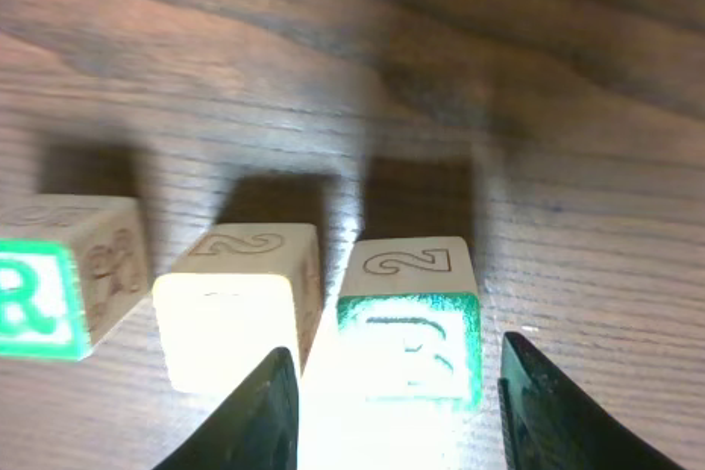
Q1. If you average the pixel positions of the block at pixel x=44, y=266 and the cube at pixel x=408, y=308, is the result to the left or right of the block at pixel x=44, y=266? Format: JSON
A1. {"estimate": "right"}

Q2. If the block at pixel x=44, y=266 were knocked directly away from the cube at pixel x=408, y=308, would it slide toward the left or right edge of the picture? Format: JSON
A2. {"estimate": "left"}

